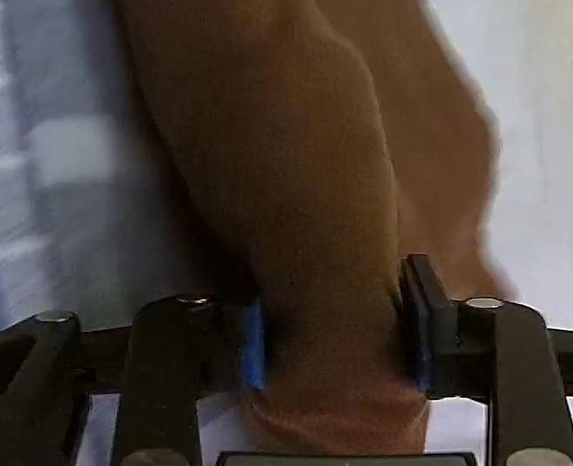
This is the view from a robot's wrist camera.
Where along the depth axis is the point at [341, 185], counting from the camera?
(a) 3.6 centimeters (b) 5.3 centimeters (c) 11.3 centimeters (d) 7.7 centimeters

c

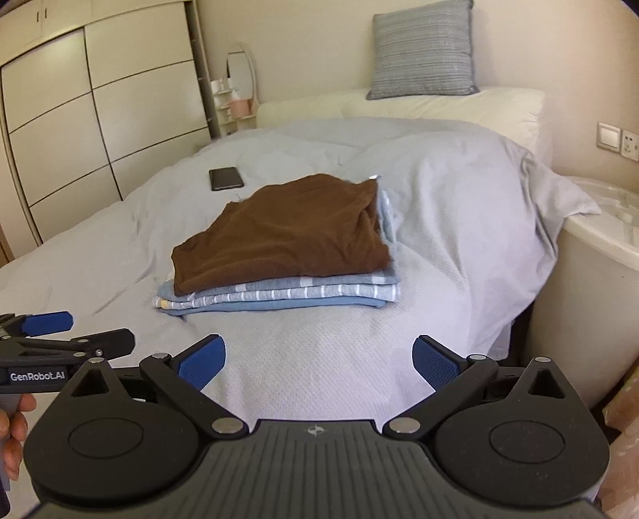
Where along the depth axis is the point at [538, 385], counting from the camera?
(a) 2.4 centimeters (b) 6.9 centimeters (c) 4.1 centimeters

b

